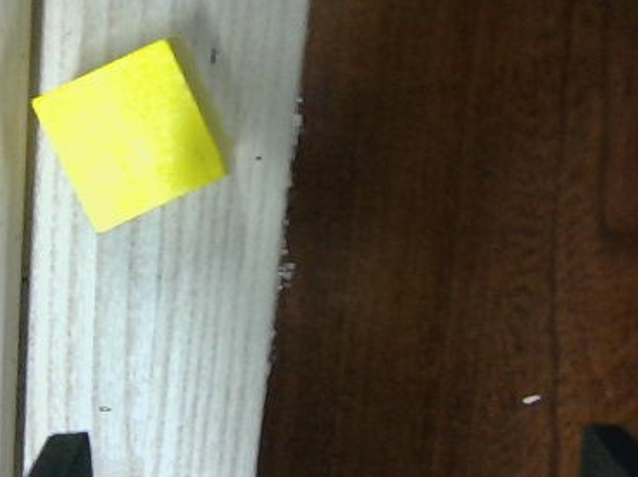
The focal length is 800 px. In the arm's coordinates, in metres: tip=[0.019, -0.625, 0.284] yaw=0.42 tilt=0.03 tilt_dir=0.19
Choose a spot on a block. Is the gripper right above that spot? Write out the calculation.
Block: pixel (131, 138)
Spot straight below the gripper: (304, 322)
Gap right in the image ≈ -0.059 m
Gap up in the image ≈ 0.050 m
Image right, in the arm's axes = (cos(yaw), sin(yaw)) = (cos(0.42), sin(0.42)) = (0.913, 0.408)
Image up, in the arm's axes = (-sin(yaw), cos(yaw)) = (-0.408, 0.913)
Move = gap right × image right + gap up × image up = -0.059 × (0.913, 0.408) + 0.050 × (-0.408, 0.913) = (-0.074, 0.022) m
Goal = tip + move = (0.019, -0.625) + (-0.074, 0.022) = (-0.055, -0.603) m
Length of the move = √((-0.074)² + 0.022²) = 0.077 m
Lined up (within 0.02 m)? 0.077 ≥ 0.02, so no
